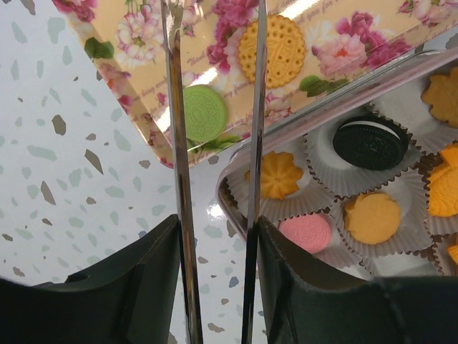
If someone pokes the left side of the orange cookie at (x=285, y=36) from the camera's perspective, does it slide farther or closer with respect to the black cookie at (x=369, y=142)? Closer.
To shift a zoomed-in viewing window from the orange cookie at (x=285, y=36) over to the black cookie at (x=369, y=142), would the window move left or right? Right.
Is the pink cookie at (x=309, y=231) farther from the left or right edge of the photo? Left.
